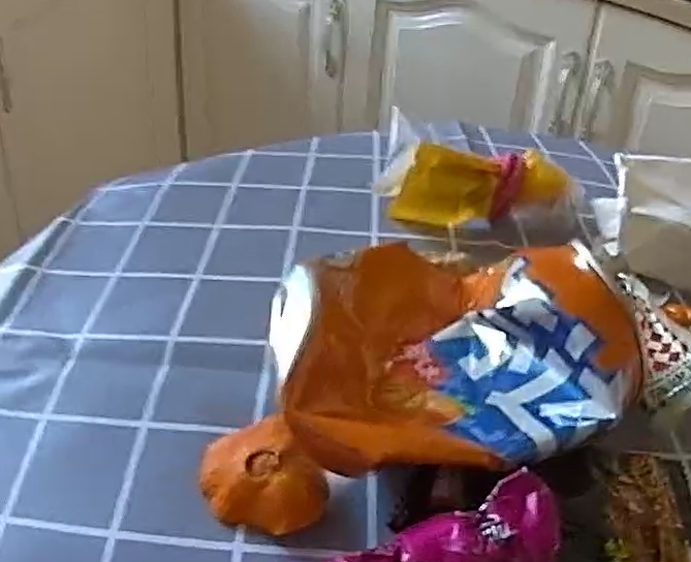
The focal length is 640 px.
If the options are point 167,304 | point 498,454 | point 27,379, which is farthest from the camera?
point 167,304

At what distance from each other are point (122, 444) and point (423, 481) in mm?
88

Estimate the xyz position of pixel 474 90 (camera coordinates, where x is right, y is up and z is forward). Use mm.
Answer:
(198, 307, 964)

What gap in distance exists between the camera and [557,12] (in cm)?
82.6

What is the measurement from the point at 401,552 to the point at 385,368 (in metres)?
0.065

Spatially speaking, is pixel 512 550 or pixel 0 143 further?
pixel 0 143

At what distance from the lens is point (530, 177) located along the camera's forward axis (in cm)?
26.6

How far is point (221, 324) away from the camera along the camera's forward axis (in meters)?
0.219

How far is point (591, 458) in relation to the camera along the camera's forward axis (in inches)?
6.51

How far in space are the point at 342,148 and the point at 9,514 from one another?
0.848ft

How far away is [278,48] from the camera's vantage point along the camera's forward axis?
1128 millimetres

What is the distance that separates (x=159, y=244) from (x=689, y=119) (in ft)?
2.609

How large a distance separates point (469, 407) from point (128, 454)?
96 millimetres

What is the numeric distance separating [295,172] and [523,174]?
0.116 m

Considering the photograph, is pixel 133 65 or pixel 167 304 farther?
pixel 133 65

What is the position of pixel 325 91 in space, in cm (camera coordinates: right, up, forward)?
(-3.6, 34.6, 112.2)

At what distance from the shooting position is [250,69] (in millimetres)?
1187

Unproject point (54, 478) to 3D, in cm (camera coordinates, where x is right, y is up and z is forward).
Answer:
(-8.4, -5.3, 16.1)

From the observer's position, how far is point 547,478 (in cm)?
15.3

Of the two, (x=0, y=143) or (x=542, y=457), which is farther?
(x=0, y=143)

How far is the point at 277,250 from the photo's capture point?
26.1 cm

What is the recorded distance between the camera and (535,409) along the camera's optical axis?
0.478 feet

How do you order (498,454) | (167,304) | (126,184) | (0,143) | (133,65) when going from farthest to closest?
(133,65) > (0,143) > (126,184) > (167,304) > (498,454)
